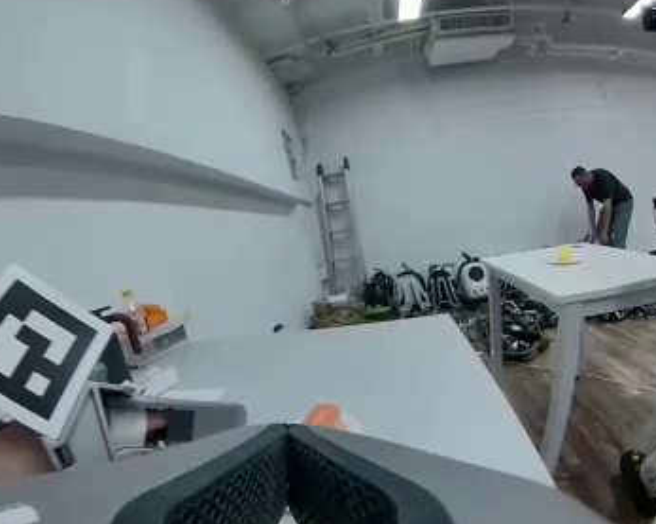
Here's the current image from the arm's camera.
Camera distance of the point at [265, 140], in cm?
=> Around 221.7 cm
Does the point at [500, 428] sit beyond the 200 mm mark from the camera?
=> Yes
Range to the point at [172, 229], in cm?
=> Around 112.4 cm
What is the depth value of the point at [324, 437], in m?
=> Around 0.092 m
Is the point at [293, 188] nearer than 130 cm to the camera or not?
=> No
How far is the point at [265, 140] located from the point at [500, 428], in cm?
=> Around 236.9 cm
